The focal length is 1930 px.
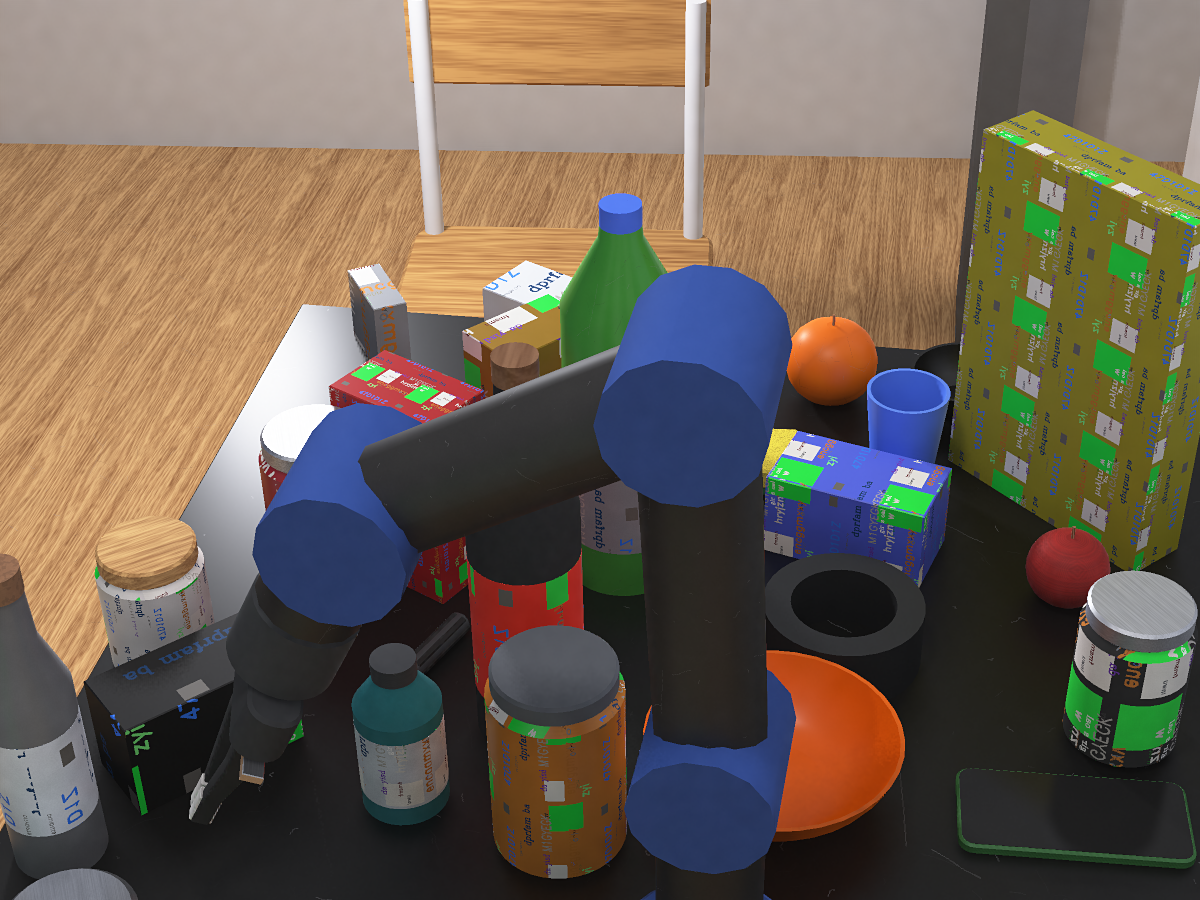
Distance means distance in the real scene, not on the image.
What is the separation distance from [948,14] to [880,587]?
2676 millimetres

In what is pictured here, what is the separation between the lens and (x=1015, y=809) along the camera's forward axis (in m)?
1.267

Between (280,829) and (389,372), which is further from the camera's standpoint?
(389,372)

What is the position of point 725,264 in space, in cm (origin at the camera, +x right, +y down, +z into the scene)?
(23.9, -35.3, 367.7)

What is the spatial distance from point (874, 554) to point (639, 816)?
19.01 inches

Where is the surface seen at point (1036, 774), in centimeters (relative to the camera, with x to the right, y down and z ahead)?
(29.2, 21.7, 129.4)

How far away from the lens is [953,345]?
5.555ft

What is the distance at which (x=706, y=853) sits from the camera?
1042 millimetres

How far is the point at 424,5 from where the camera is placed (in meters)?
2.634

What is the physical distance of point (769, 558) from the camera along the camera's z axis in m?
1.503

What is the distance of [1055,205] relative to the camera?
1403mm

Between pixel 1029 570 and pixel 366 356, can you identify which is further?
pixel 366 356

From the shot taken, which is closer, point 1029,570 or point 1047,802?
point 1047,802

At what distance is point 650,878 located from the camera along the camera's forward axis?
1234 millimetres

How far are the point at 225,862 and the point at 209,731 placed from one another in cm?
9.0

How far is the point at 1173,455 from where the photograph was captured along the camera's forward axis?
4.698ft

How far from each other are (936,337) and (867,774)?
88.34 inches
